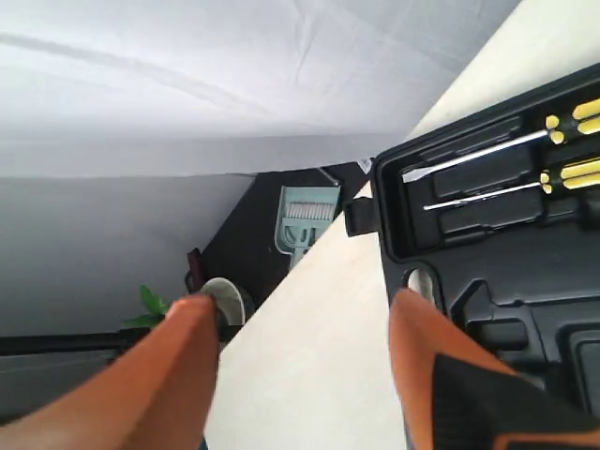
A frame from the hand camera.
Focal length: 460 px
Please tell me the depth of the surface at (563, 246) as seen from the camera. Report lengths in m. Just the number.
0.246
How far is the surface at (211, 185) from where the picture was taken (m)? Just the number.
0.794
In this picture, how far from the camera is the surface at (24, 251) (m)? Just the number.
0.727
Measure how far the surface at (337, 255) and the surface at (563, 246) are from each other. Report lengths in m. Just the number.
0.180
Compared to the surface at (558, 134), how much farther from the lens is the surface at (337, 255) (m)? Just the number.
0.133
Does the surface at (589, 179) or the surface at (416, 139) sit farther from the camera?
surface at (416, 139)
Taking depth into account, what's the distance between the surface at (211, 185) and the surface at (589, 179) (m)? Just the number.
0.627
